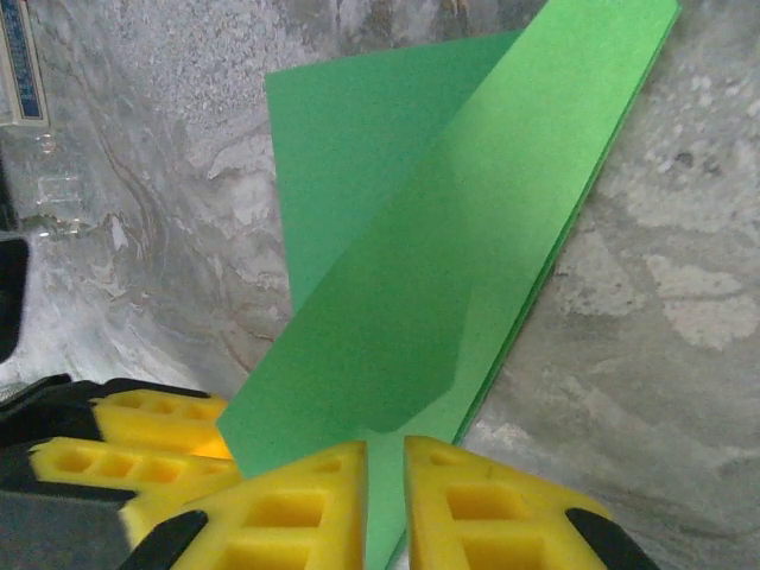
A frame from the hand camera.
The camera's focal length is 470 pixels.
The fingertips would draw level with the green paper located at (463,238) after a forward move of 1.6 centimetres.
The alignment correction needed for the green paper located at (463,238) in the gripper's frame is 1.5 centimetres right and 4.2 centimetres up.
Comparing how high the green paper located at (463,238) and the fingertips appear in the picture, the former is higher.
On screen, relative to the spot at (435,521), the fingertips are higher.
